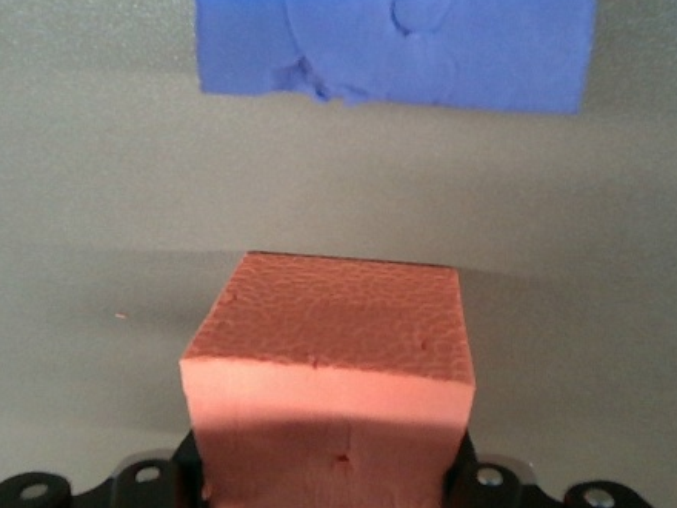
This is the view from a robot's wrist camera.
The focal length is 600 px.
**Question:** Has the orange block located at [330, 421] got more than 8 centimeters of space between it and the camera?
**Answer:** Yes.

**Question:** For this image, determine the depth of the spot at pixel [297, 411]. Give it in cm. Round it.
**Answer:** 11 centimeters.

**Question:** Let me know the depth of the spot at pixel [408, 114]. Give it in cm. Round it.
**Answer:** 15 centimeters.

